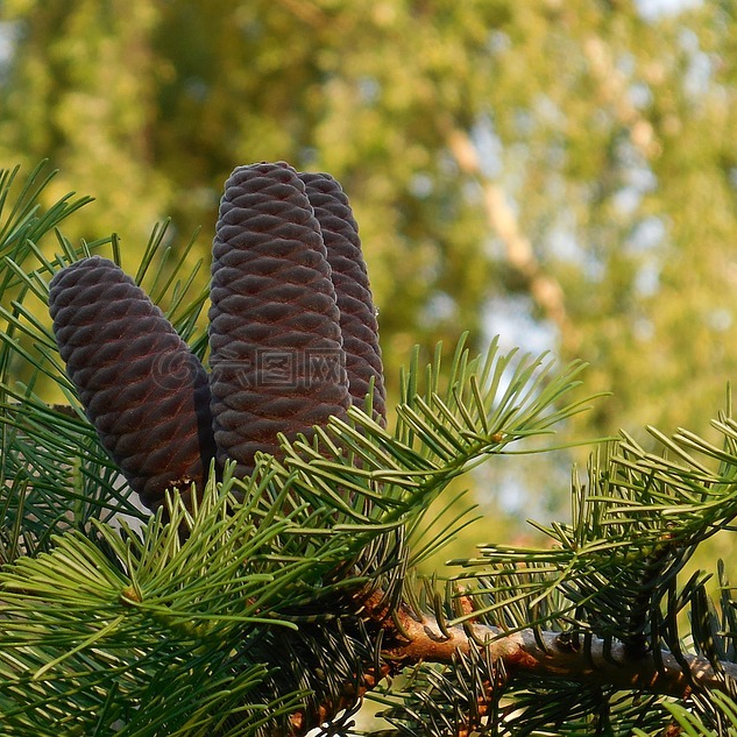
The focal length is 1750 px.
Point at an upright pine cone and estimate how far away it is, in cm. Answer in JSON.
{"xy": [270, 317], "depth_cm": 59.1}
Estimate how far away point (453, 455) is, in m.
0.517
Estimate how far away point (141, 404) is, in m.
0.608
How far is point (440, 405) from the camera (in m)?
0.517
